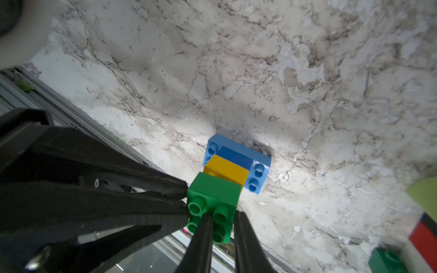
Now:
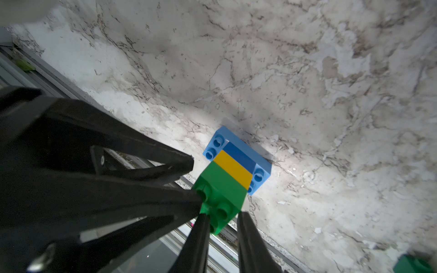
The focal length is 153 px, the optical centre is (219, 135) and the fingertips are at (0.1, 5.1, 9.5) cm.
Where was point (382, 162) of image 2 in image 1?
[346, 161]
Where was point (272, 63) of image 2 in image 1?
[241, 75]
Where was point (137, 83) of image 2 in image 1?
[124, 98]
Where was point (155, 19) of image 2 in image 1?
[136, 40]
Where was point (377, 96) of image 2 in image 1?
[334, 101]
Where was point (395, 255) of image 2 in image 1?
[368, 248]
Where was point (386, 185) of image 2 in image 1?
[352, 183]
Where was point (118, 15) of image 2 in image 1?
[104, 38]
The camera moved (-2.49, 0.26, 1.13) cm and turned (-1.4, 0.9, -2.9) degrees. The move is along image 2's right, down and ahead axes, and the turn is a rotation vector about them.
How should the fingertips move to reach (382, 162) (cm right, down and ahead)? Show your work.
Same point in image 1: (346, 161)
Lens distortion: small
With the camera's turn undone = (346, 161) rotated by (1.4, -0.9, 2.9) degrees = (340, 163)
Disparity in x = 340 - 382 = -42 px
Pixels from centre = 340 - 219 = 121 px
Depth = (focal length * move right - pixels from centre * move ahead) / disparity = (153 * (-2.49) - 121 * 1.13) / (-42) = (-380.97 - 136.73) / (-42) = -517.7 / (-42) = 12.3 cm
Right of the camera ≈ 13.2 cm
Down from the camera ≈ 2.0 cm
From the fingertips = (right, down, depth) - fingertips = (13.2, 2.0, 12.3) - (0.1, 5.1, 9.5) = (13.1, -3.1, 2.8) cm
Is that point where the fingertips would close? no
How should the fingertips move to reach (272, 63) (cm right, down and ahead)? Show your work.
Same point in image 1: (241, 75)
Lens distortion: small
With the camera's turn undone = (241, 75) rotated by (1.4, -0.9, 2.9) degrees = (242, 72)
Disparity in x = 242 - 272 = -30 px
Pixels from centre = 242 - 219 = 23 px
Depth = (focal length * move right - pixels from centre * move ahead) / disparity = (153 * (-2.49) - 23 * 1.13) / (-30) = (-380.97 - 25.99) / (-30) = -406.96 / (-30) = 13.6 cm
Right of the camera ≈ 4.7 cm
Down from the camera ≈ -6.0 cm
From the fingertips = (right, down, depth) - fingertips = (4.7, -6.0, 13.6) - (0.1, 5.1, 9.5) = (4.6, -11.1, 4.1) cm
Is that point where the fingertips would close? no
